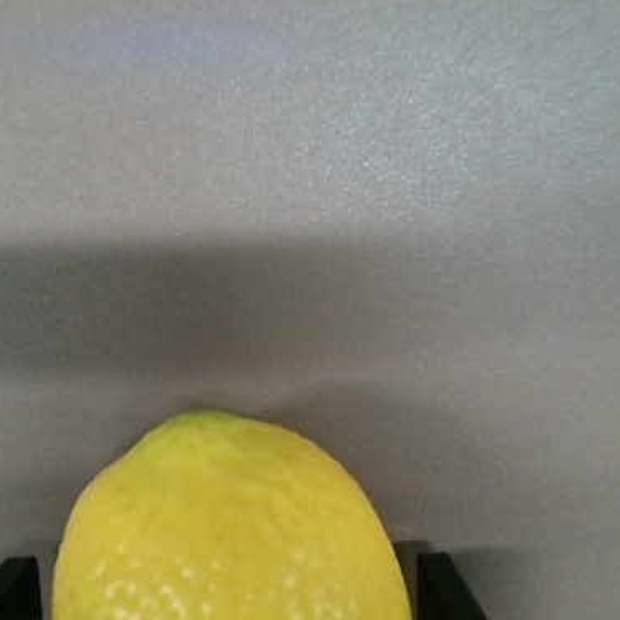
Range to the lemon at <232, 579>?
Around 4in

